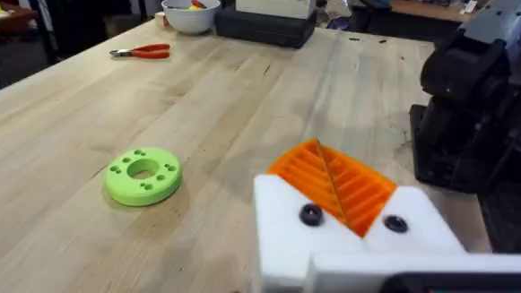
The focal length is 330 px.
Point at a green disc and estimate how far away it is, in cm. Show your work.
Location: (144, 171)
Endpoints: (106, 176), (180, 176)
Size in the image = 180 - 106 = 74 px
True size ~ 8.6 cm
Distance from the camera = focal length * true size / size in the image = 330 * 8.6 / 74 = 38.4 cm
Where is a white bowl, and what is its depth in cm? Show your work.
Location: (192, 22)
Endpoints: (165, 14), (214, 14)
Size in the image = 214 - 165 = 49 px
True size ~ 12.5 cm
Distance from the camera = focal length * true size / size in the image = 330 * 12.5 / 49 = 84.2 cm
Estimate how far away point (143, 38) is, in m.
0.832
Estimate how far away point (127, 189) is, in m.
0.366
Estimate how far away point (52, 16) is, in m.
2.468
